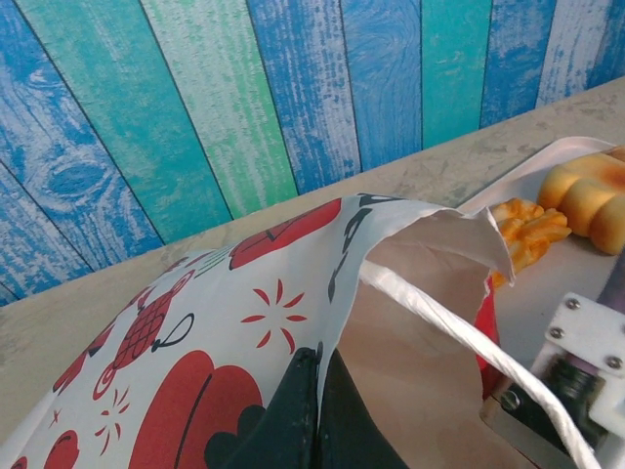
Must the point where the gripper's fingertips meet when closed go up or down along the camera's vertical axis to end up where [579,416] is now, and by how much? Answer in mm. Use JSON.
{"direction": "down", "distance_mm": 17}

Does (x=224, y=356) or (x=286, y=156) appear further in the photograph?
(x=286, y=156)

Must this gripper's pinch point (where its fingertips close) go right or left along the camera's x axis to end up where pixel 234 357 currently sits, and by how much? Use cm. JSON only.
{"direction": "left", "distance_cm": 2.5}

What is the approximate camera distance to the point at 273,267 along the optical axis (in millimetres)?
135

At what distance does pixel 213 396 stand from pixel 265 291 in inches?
1.41

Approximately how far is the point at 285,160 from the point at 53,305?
0.325m

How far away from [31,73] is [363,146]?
0.366 m

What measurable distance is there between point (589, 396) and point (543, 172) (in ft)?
1.332

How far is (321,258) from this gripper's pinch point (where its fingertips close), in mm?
37

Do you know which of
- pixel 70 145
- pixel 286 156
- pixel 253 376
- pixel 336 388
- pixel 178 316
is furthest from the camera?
pixel 286 156

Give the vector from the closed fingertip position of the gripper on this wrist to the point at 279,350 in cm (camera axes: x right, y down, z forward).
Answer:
(-1.1, 0.1, 1.7)

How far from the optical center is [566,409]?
0.351 feet

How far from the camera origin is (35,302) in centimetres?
44.9

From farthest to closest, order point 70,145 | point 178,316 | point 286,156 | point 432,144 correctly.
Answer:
point 432,144
point 286,156
point 70,145
point 178,316

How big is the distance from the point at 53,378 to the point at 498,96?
0.635 meters

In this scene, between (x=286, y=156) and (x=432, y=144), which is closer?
(x=286, y=156)

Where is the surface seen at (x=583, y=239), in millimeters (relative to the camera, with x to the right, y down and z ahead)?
(261, 5, 365)

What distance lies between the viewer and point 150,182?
1.463 feet

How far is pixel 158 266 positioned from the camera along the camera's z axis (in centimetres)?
45.7

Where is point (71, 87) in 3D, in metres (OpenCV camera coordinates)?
(-0.234, -0.142, 0.363)

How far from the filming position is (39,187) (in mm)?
407

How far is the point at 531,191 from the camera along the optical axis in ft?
1.389

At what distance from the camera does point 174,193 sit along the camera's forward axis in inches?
18.26

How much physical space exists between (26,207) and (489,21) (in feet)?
1.913

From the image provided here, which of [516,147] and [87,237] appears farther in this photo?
[516,147]

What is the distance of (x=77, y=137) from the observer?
1.285 ft

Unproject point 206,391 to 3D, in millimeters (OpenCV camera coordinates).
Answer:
(-33, 48, 116)
